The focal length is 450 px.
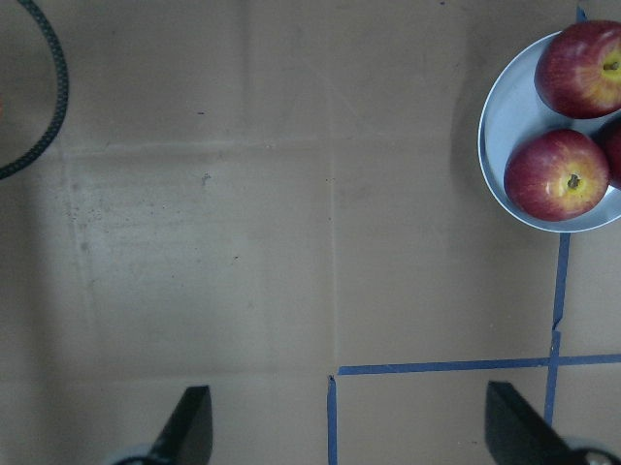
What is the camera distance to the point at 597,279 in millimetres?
459

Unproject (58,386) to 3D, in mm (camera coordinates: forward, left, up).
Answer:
(474, 267, -161)

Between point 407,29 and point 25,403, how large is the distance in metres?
0.540

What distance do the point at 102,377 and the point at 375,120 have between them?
38.4 cm

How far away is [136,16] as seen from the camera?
0.399m

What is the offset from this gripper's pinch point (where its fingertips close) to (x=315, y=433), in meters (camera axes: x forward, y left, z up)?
(0.331, 0.008, -0.161)

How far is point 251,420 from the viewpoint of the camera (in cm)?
48.7

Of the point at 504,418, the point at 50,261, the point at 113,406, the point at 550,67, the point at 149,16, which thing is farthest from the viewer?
the point at 113,406

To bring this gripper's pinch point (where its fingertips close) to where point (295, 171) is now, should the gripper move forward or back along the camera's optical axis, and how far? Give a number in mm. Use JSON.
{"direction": "forward", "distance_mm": 270}

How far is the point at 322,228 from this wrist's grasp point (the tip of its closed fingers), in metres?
0.290

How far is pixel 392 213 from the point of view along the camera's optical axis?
1.447ft

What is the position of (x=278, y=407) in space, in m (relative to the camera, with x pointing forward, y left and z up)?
(0.484, 0.035, -0.187)

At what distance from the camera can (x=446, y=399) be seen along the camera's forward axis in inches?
19.12

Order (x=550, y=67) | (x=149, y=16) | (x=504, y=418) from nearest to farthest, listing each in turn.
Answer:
(x=504, y=418) → (x=550, y=67) → (x=149, y=16)

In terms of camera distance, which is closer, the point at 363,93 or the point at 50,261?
the point at 363,93

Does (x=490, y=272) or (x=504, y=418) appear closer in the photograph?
(x=504, y=418)

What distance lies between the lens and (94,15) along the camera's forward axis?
39.8cm

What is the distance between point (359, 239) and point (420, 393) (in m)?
0.184

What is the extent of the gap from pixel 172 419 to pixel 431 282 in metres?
0.370

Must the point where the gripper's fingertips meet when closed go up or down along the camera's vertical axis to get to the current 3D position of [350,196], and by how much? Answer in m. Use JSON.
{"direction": "up", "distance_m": 0.095}

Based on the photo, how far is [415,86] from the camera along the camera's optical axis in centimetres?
41.6

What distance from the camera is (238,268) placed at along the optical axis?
45.0 cm

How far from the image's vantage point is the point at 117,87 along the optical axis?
412mm

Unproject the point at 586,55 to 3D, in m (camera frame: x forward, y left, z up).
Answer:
(0.348, -0.213, 0.139)

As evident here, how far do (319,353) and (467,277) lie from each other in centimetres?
17.0

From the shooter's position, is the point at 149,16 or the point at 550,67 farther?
the point at 149,16

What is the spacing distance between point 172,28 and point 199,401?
1.205ft
